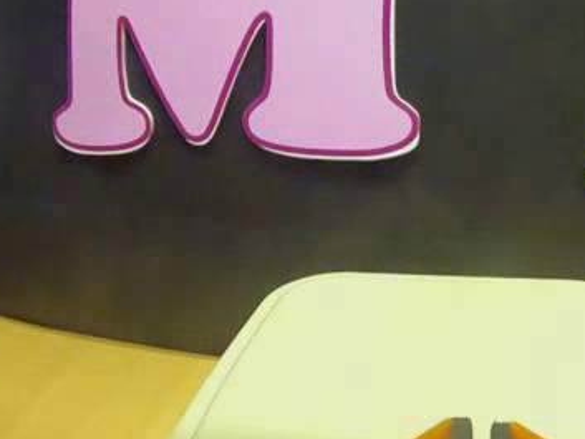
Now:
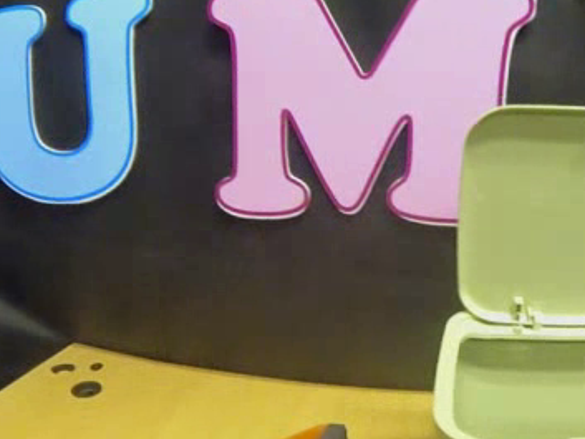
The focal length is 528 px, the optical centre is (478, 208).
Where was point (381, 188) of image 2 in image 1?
[236, 109]
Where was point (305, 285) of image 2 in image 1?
[164, 240]
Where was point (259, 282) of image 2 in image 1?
[115, 236]
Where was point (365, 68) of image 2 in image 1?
out of view
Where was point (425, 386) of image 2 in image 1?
hidden
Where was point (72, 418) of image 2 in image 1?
out of view
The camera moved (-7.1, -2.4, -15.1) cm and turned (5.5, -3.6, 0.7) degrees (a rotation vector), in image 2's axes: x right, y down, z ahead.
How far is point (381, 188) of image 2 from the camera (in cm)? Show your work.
Same point in image 1: (236, 109)
Lens distortion: too large to triangulate
Estimated depth: about 57.8 cm
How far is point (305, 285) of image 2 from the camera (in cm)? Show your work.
Same point in image 1: (164, 240)
Lens distortion: too large to triangulate
Estimated depth: about 63.4 cm
